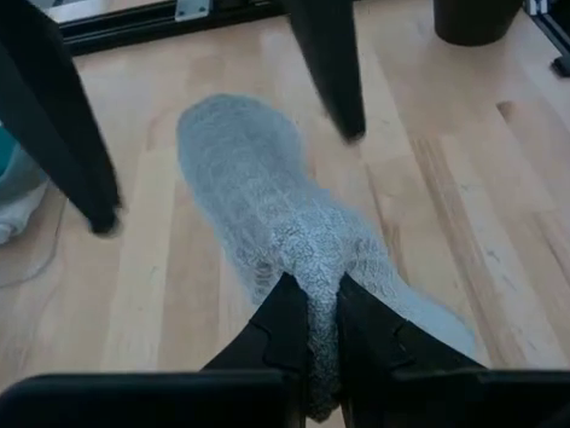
distance from camera to the surface at [176, 278], in inches? A rough figure will do.
=> 13 inches.
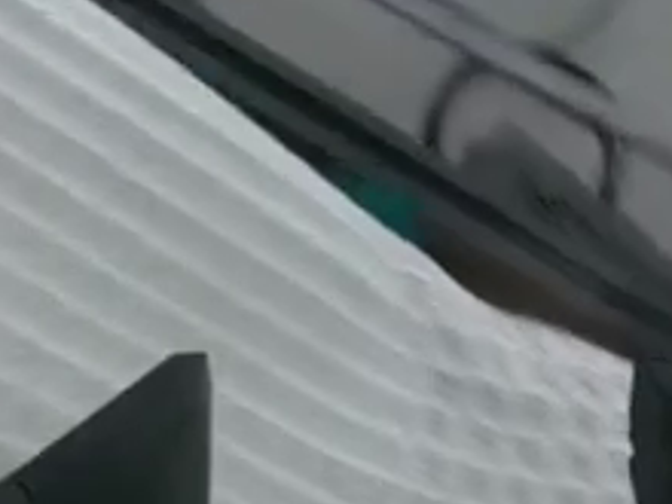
distance from camera to the surface at [258, 84], in inches? A rough figure will do.
=> 9 inches.
